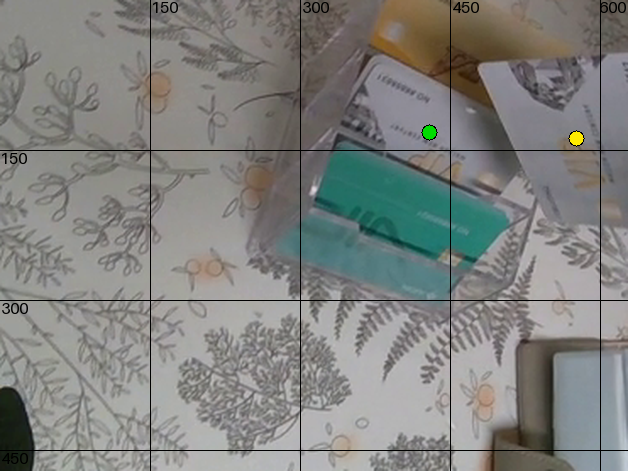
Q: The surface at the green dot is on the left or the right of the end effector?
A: To center on the surface at the green dot, the arm must translate right.
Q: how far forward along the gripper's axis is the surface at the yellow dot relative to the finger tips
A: The fingertips would come level with the surface at the yellow dot after a forward move of 13.9 cm.
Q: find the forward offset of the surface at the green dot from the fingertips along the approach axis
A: The approach-axis offset between the TCP and the surface at the green dot is 18.7 cm.
